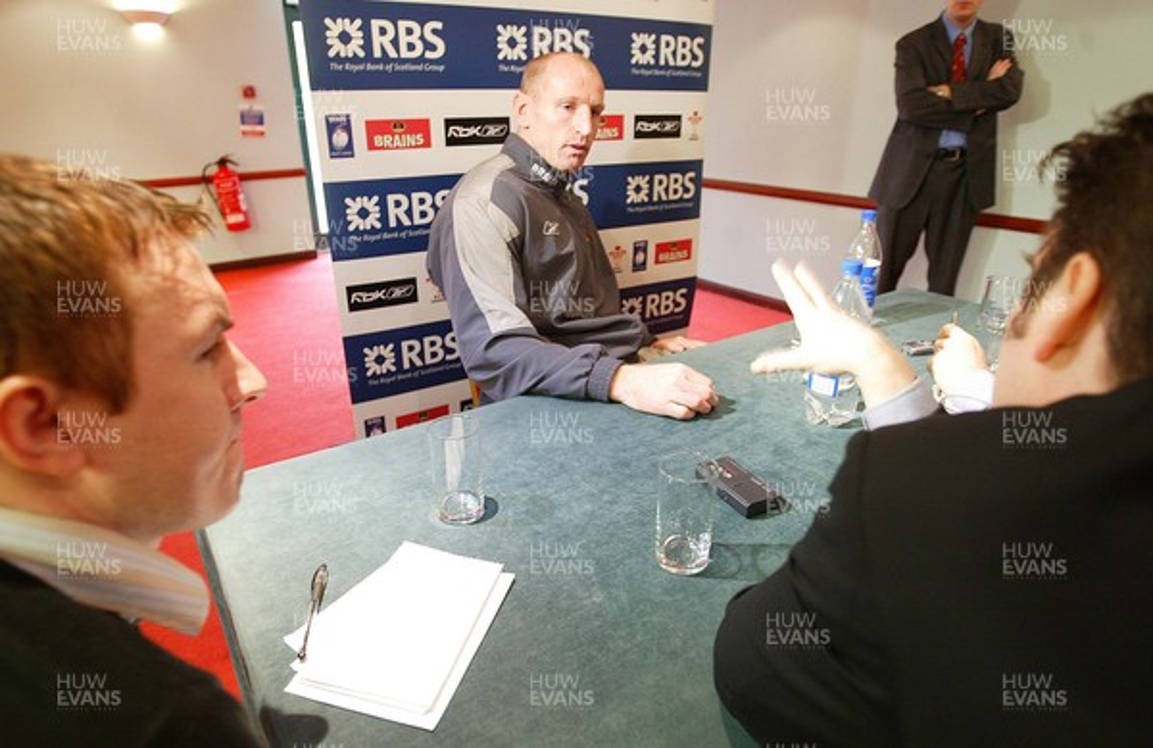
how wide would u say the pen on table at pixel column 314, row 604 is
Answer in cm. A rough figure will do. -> The pen on table at pixel column 314, row 604: about 1 cm.
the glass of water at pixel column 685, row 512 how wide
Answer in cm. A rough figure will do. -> 6 cm, roughly.
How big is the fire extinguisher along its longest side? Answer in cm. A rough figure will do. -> That's around 42 cm.
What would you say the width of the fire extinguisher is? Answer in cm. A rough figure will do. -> Looks like 16 cm.
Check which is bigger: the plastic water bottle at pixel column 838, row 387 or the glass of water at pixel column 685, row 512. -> The bigger one is the plastic water bottle.
